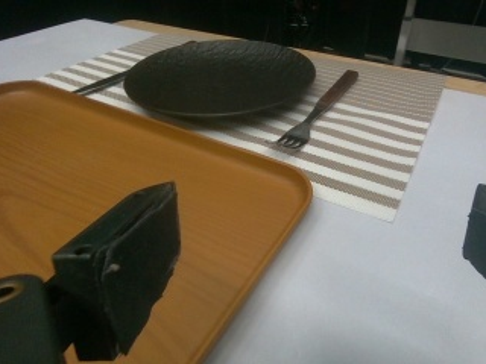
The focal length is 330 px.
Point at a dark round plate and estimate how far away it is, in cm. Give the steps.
Position in the image: (216, 78)
Edges: (124, 85), (315, 71)
Size in the image = sqrt((315 - 124)**2 + (85 - 71)**2) = 192 px
Actual size ~ 20.6 cm
Depth = focal length * actual size / size in the image = 330 * 20.6 / 192 = 35.4 cm
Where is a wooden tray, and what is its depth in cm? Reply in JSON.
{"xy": [64, 152], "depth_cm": 28.3}
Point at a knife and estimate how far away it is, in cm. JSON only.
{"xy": [114, 79], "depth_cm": 40.0}
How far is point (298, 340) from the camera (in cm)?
16.7
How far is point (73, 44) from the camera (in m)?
0.506
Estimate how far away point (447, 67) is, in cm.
192.3
